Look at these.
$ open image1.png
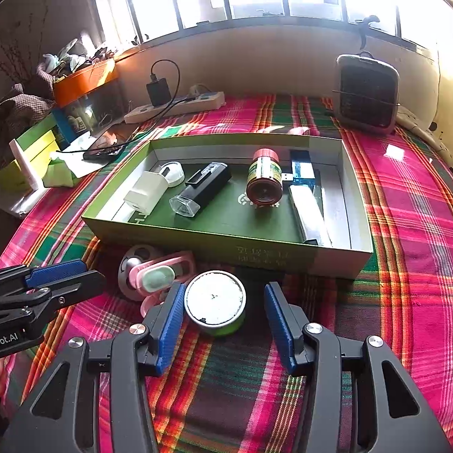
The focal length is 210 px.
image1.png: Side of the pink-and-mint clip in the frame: left.
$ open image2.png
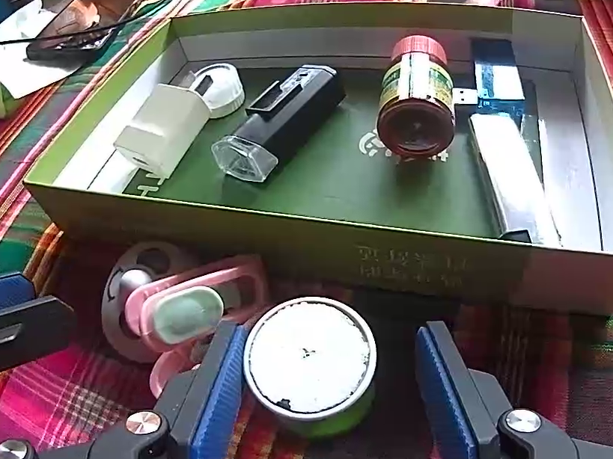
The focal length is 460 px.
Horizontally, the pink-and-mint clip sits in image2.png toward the left.
